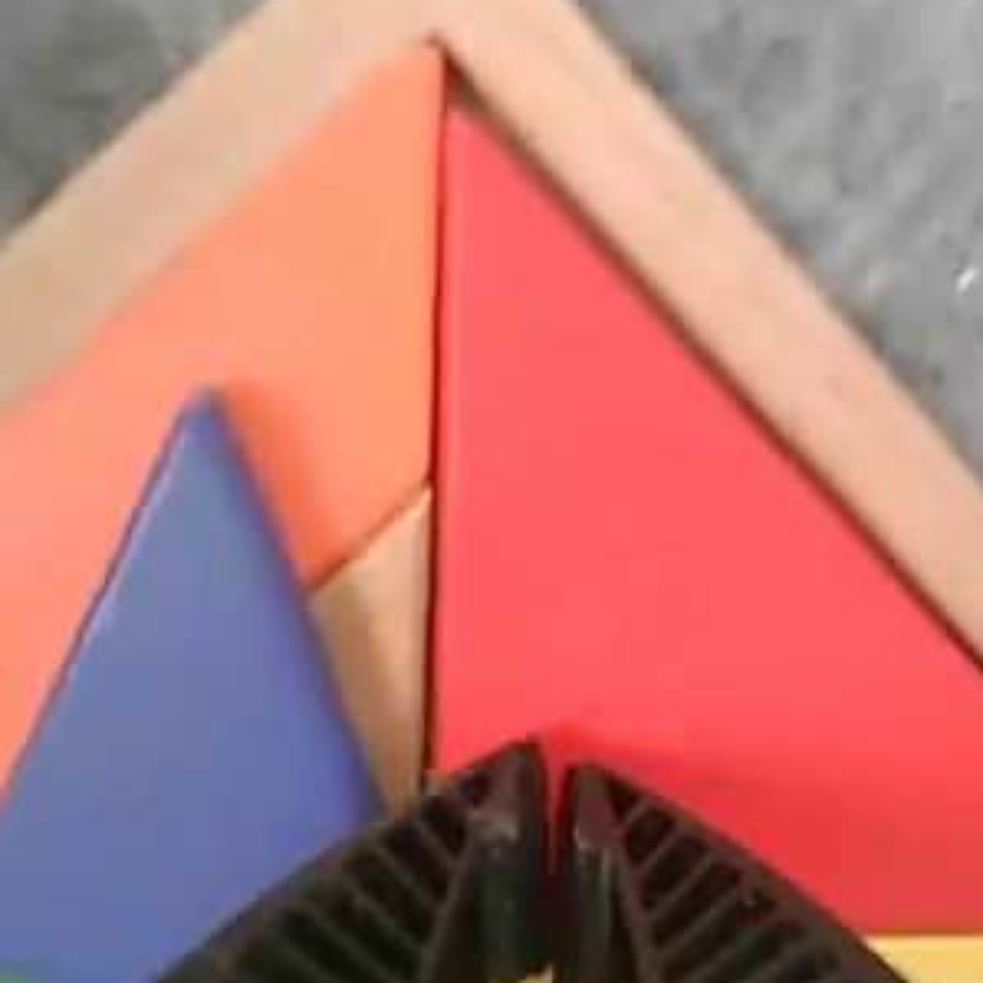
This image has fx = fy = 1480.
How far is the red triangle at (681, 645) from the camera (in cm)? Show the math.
Actual size ≈ 3.2 cm
Opposite edges: (556, 761), (832, 508)
Apparent size = sqrt((832 - 556)^2 + (761 - 508)^2) = 374 px
Depth = focal length * actual size / apparent size = 1480 * 3.2 / 374 = 12.7 cm
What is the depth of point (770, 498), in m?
0.12
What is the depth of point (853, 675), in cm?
12.7
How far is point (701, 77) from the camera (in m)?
0.13
